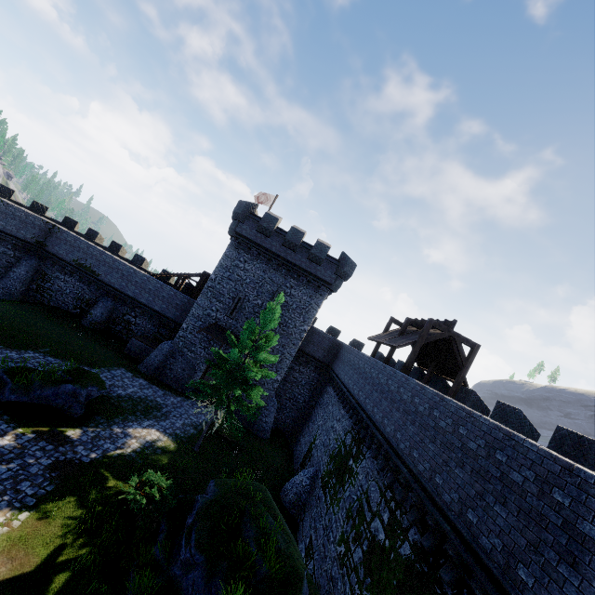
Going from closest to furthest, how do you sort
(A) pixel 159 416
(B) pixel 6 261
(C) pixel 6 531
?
(C) pixel 6 531
(A) pixel 159 416
(B) pixel 6 261

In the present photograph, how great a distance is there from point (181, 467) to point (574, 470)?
1651 centimetres

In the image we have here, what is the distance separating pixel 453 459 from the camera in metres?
8.12

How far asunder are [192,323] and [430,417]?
21.1 metres

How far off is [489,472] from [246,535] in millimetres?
8047

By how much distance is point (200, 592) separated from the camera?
8555 millimetres

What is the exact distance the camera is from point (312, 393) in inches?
1131

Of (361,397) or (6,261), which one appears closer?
(361,397)

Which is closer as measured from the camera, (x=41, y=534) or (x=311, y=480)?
(x=41, y=534)

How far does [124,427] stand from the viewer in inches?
656

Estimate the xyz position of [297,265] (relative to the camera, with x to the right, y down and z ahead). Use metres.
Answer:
(0.04, -2.80, 25.98)

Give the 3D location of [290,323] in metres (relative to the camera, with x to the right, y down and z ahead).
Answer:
(-0.61, 2.25, 26.22)

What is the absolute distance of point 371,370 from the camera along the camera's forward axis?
17484 millimetres

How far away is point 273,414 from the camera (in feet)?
85.0

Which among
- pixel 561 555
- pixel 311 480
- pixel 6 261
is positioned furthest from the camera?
pixel 6 261

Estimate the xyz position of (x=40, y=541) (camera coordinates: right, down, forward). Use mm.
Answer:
(-8202, 7787, 9492)

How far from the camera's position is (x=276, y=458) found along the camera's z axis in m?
22.8

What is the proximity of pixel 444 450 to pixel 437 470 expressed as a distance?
0.60 metres

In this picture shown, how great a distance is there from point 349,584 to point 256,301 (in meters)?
19.4

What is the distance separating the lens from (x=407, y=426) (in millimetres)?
11000

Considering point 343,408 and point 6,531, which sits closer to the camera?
point 6,531

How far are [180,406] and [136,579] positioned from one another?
13846mm

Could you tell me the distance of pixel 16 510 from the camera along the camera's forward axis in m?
9.80
